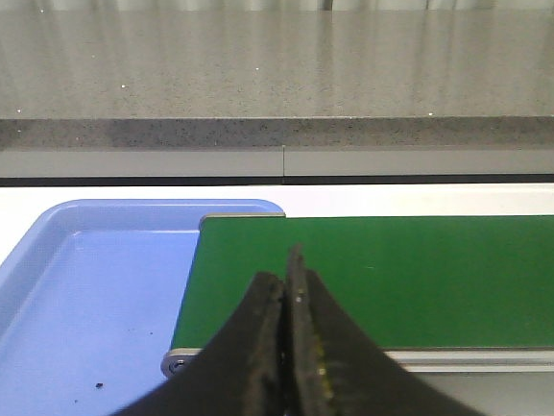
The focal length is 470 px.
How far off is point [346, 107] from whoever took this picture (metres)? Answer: 0.587
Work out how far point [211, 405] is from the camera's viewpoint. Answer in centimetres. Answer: 6.6
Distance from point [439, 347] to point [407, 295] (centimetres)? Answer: 4.8
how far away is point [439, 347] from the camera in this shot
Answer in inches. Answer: 12.3
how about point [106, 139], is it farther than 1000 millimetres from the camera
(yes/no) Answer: no
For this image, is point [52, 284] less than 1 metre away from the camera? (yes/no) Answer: yes
